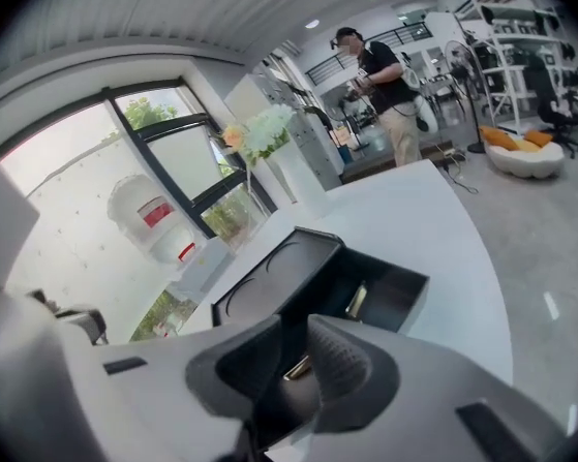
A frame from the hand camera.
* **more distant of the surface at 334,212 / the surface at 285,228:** The surface at 285,228
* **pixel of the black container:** 267,276
